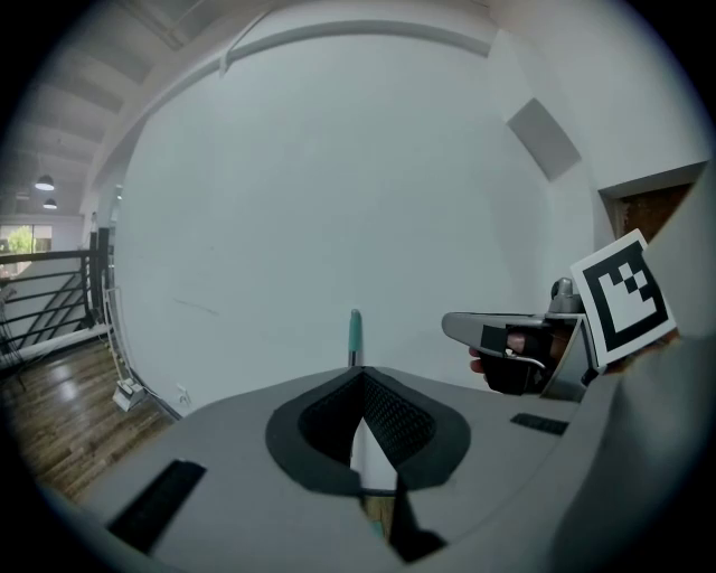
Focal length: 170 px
Need to know how much deeper the point at (385, 318) is than the point at (501, 346).
A) 15.7 centimeters
B) 28.8 centimeters
C) 52.9 centimeters
D) 8.6 centimeters
Answer: B)
Would you say the point at (332, 186) lies more than 20 centimeters from where the camera is?
A) No
B) Yes
Answer: B)
Say the depth of the point at (478, 311).
A) 79.1 centimeters
B) 37.6 centimeters
Answer: B)
